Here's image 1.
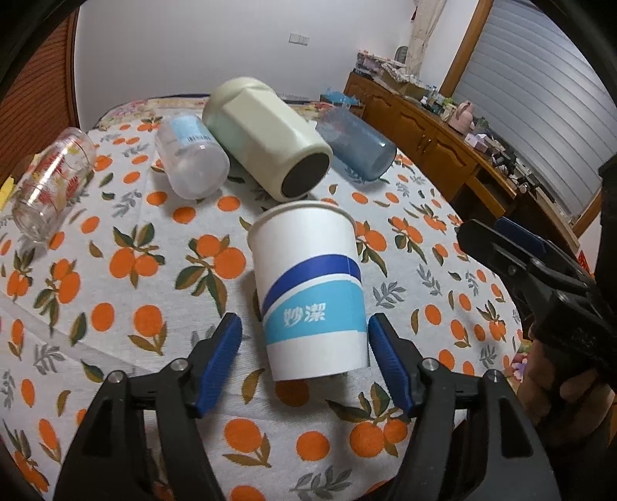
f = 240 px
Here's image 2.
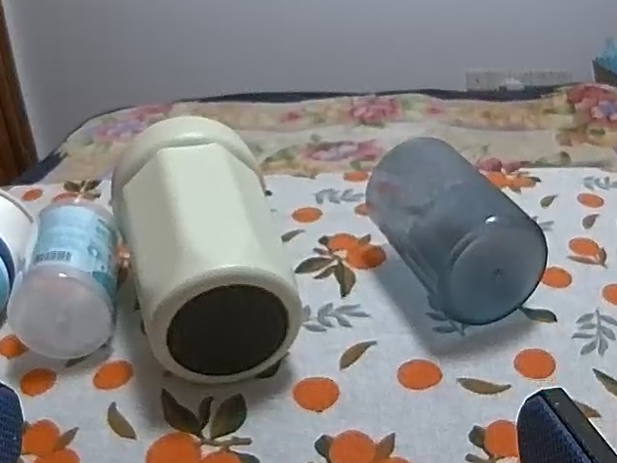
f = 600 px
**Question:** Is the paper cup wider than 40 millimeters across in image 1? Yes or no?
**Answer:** Yes.

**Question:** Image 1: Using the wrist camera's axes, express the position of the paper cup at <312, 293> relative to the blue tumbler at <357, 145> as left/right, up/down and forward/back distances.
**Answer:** Left: 60 millimeters, down: 153 millimeters, back: 167 millimeters.

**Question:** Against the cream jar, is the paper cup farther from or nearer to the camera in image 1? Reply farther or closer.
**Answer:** Closer.

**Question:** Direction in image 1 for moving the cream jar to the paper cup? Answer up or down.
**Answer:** Down.

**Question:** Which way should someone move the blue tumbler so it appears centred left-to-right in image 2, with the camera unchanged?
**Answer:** Left.

